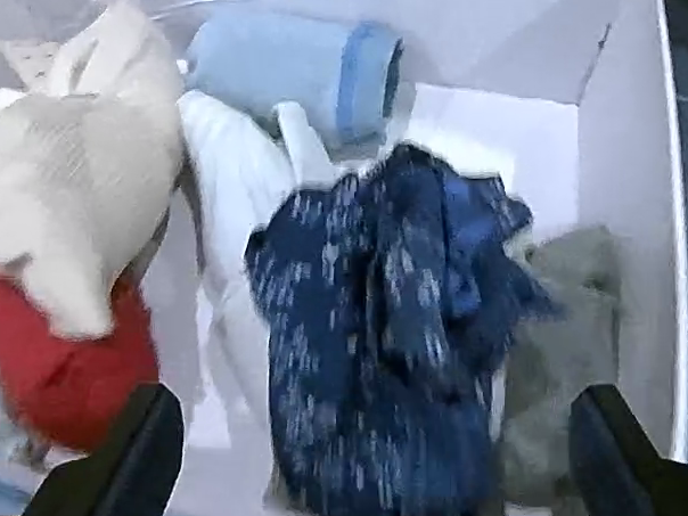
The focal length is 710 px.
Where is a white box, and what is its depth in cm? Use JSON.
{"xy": [663, 169], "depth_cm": 19.2}
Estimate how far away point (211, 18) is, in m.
0.33
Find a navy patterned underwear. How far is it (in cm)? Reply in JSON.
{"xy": [388, 338], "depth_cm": 14.3}
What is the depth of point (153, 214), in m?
0.26
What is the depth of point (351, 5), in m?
0.30
